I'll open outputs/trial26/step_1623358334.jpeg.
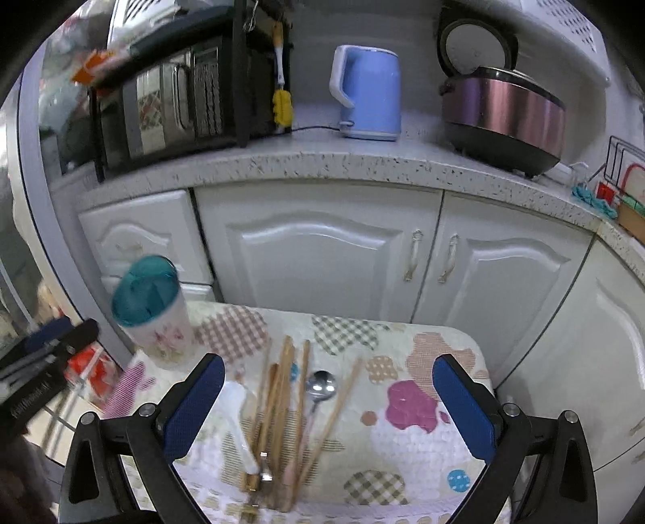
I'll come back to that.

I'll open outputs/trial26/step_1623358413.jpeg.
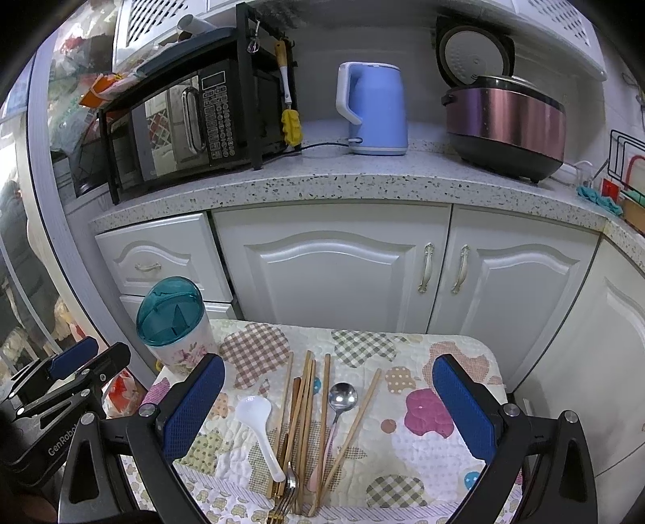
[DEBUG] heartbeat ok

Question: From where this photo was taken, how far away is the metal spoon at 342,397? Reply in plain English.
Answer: The metal spoon at 342,397 sits about 12.6in away.

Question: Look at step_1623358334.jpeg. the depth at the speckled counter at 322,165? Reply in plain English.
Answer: 13.0in from the camera.

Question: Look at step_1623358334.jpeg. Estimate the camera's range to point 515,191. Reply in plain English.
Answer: Maybe 11.8in.

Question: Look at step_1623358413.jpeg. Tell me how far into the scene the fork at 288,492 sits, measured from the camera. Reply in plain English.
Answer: 8.5in from the camera.

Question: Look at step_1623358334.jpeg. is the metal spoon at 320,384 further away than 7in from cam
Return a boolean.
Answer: true

